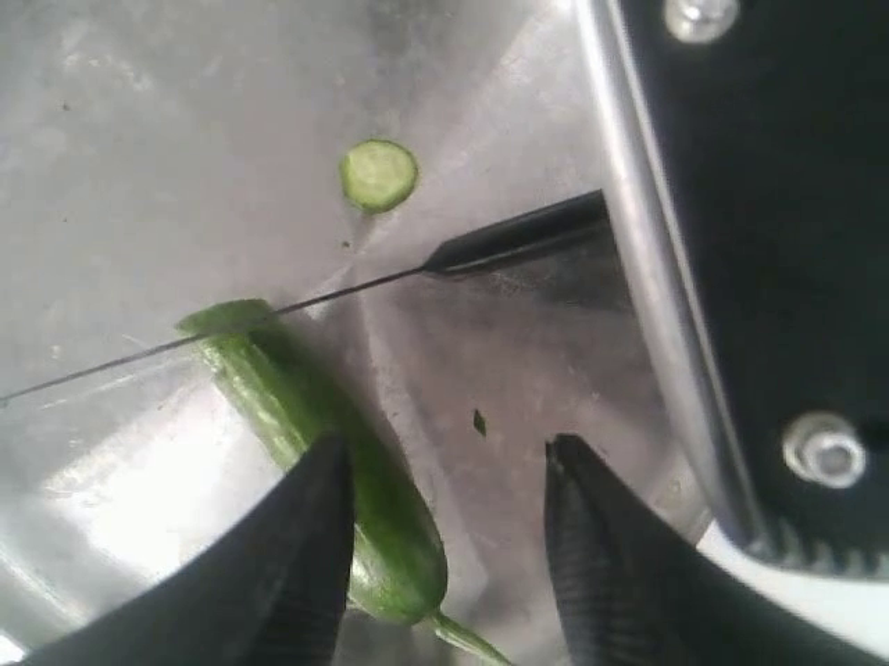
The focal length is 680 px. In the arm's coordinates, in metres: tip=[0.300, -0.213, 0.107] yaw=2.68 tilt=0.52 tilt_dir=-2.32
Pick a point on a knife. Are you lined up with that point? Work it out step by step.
Knife: at (517, 239)
Going straight down, the gripper lands at: (400, 449)
Error right in the picture ≈ 0.035 m
Error up in the picture ≈ 0.063 m
Picture right, in the arm's axes = (cos(yaw), sin(yaw)) = (cos(2.68), sin(2.68)) = (-0.895, 0.445)
Picture up, in the arm's axes = (-sin(yaw), cos(yaw)) = (-0.445, -0.895)
Move = error right × picture right + error up × picture up = 0.035 × (-0.895, 0.445) + 0.063 × (-0.445, -0.895) = (-0.059, -0.041) m
New position = tip + move = (0.300, -0.213) + (-0.059, -0.041) = (0.241, -0.254) m
Distance to move = √((-0.059)² + (-0.041)²) = 0.072 m
Lined up (within 0.02 m)? 0.072 ≥ 0.02, so no
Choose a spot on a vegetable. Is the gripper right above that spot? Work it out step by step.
Vegetable: at (331, 405)
Going straight down, the gripper lands at: (400, 449)
Error right in the picture ≈ -0.021 m
Error up in the picture ≈ 0.012 m
Picture right, in the arm's axes = (cos(yaw), sin(yaw)) = (cos(2.68), sin(2.68)) = (-0.895, 0.445)
Picture up, in the arm's axes = (-sin(yaw), cos(yaw)) = (-0.445, -0.895)
Move = error right × picture right + error up × picture up = -0.021 × (-0.895, 0.445) + 0.012 × (-0.445, -0.895) = (0.013, -0.020) m
New position = tip + move = (0.300, -0.213) + (0.013, -0.020) = (0.313, -0.233) m
Distance to move = √(0.013² + (-0.020)²) = 0.024 m
Lined up (within 0.02 m)? 0.024 ≥ 0.02, so no
